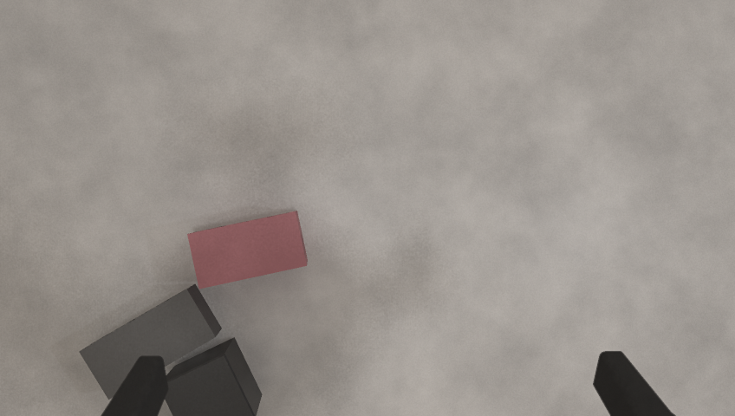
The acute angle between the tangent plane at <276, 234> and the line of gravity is 90 deg.
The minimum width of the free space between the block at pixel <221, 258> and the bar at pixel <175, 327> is 0.008 meters.
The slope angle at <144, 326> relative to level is 0 deg.
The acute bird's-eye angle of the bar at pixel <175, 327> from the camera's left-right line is 30 deg.
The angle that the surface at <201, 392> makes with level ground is 0 deg.
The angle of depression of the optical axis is 85 deg.
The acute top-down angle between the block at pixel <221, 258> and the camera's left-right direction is 12 deg.
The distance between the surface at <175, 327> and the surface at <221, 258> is 0.051 meters.
